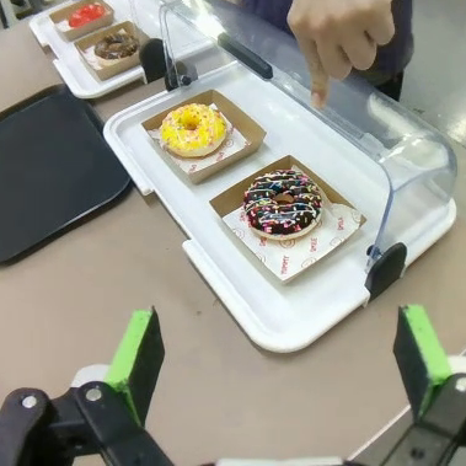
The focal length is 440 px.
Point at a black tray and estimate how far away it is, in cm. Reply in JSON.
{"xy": [37, 170], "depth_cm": 63.1}
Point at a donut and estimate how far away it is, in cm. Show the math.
Position in the image: (283, 202)
Edge pixels: (244, 204), (321, 204)
Size in pixels = 321 − 244 = 77 px
Physical size ≈ 9.1 cm
Distance = focal length × physical size ÷ size in pixels = 440 × 9.1 ÷ 77 = 52.0 cm
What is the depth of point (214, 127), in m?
0.622
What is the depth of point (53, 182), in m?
0.612
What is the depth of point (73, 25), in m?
0.897
